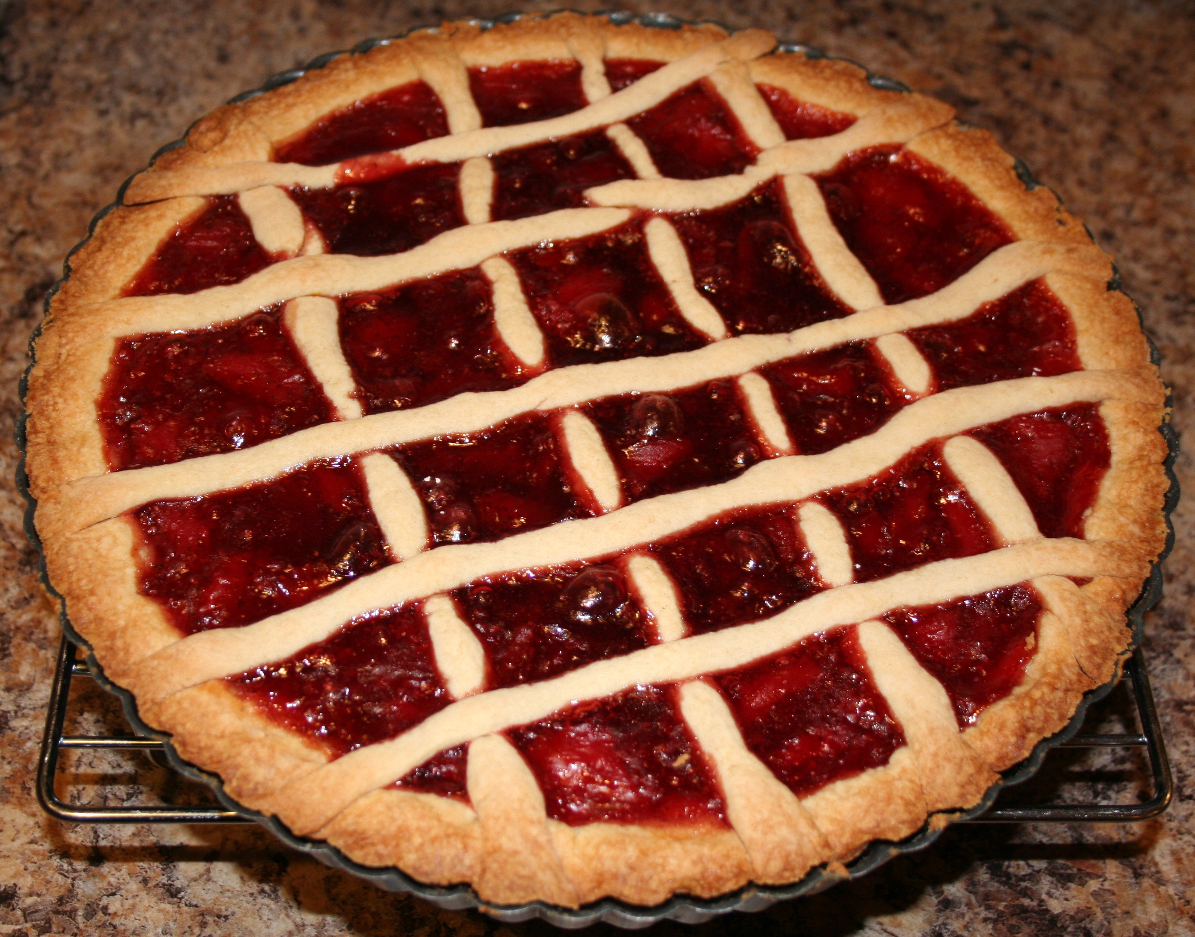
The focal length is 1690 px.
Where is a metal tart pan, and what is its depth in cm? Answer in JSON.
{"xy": [609, 905], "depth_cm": 37.1}
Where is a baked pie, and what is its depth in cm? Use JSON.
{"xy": [596, 456], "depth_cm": 41.3}
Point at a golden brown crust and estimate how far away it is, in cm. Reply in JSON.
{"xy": [504, 825], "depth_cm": 37.4}
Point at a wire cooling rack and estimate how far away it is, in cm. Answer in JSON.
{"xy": [213, 813], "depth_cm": 39.1}
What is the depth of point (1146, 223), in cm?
55.4
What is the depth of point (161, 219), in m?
0.450
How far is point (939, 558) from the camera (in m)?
0.414
